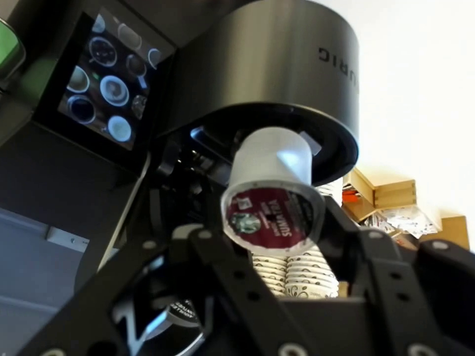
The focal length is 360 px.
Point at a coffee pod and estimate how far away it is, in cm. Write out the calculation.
Location: (269, 163)
Edges: (272, 126), (272, 256)
Span in the image = 256 - 126 = 130 px
True span ≈ 6.3 cm
Distance = focal length × true span / span in the image = 360 × 6.3 / 130 = 17.4 cm
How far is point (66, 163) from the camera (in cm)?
25.5
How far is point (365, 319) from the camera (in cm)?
8.8
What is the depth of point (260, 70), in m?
0.220
